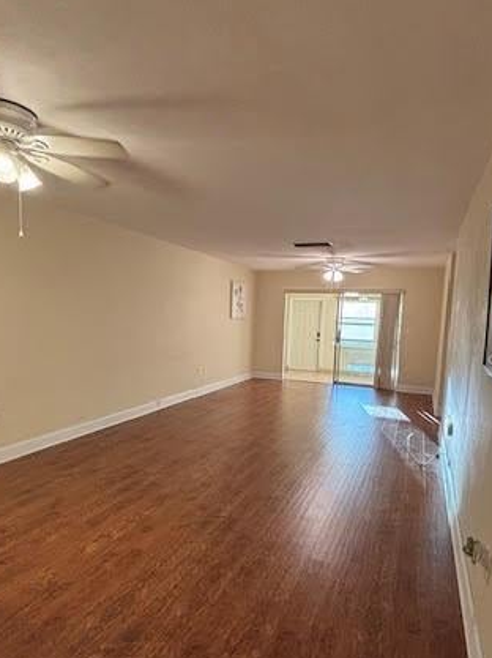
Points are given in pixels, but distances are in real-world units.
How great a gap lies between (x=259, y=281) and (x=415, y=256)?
319 centimetres

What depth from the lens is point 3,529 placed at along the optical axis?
2.46 m

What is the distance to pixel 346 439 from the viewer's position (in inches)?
175

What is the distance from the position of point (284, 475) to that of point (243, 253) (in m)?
3.61

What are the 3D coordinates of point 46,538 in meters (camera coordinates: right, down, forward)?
(-1.16, 1.23, 2.36)

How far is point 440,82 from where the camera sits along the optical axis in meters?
1.69

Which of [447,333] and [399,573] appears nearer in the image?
[399,573]

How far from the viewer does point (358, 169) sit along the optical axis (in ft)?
8.80

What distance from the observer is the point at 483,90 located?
1722 mm

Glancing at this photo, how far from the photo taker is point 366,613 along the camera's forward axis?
5.85 ft

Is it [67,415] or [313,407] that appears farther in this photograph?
[313,407]

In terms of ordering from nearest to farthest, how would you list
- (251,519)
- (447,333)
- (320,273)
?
(251,519) < (447,333) < (320,273)

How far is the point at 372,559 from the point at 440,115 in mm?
2255

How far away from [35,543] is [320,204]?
10.1ft

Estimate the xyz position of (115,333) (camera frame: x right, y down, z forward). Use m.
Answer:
(-1.48, 0.08, 4.82)

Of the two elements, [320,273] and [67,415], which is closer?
[67,415]

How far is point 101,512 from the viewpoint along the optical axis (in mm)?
2710

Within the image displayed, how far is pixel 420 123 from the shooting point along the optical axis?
2.04 meters

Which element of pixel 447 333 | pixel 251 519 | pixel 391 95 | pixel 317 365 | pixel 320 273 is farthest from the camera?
pixel 317 365

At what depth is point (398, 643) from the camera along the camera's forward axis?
5.28 feet

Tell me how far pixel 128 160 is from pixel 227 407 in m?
3.85

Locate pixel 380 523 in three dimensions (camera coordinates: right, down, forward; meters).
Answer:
(0.89, 1.28, 2.61)

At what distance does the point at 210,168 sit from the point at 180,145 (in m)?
0.36
